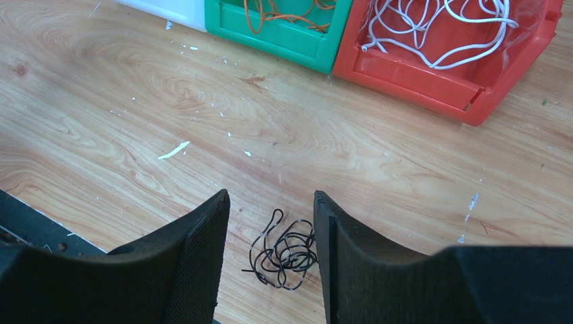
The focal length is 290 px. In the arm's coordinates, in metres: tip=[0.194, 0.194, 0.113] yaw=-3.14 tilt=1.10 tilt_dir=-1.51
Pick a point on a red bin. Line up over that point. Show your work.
Red bin: pixel (462, 91)
Going straight down, the gripper lands at: (292, 210)
Offset right in the image ≈ 0.128 m
Offset up in the image ≈ 0.082 m
Image right, in the arm's axes = (cos(yaw), sin(yaw)) = (cos(-3.14), sin(-3.14)) = (-1.000, -0.002)
Image up, in the arm's axes = (-sin(yaw), cos(yaw)) = (0.002, -1.000)
Move = offset right * image right + offset up * image up = 0.128 * (-1.000, -0.002) + 0.082 * (0.002, -1.000) = (-0.128, -0.082) m
Target = tip + move = (0.194, 0.194) + (-0.128, -0.082) = (0.066, 0.112) m
Length of the move = sqrt((-0.128)^2 + (-0.082)^2) = 0.152 m
Lined up to begin with (within 0.02 m)? 0.152 >= 0.02, so no
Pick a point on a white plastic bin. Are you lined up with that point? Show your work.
White plastic bin: pixel (190, 17)
Going straight down, the gripper lands at: (292, 210)
Offset right in the image ≈ -0.087 m
Offset up in the image ≈ 0.169 m
Image right, in the arm's axes = (cos(yaw), sin(yaw)) = (cos(-3.14), sin(-3.14)) = (-1.000, -0.002)
Image up, in the arm's axes = (-sin(yaw), cos(yaw)) = (0.002, -1.000)
Move = offset right * image right + offset up * image up = -0.087 * (-1.000, -0.002) + 0.169 * (0.002, -1.000) = (0.087, -0.169) m
Target = tip + move = (0.194, 0.194) + (0.087, -0.169) = (0.281, 0.025) m
Length of the move = sqrt(0.087^2 + (-0.169)^2) = 0.190 m
Lined up (within 0.02 m)? 0.190 >= 0.02, so no
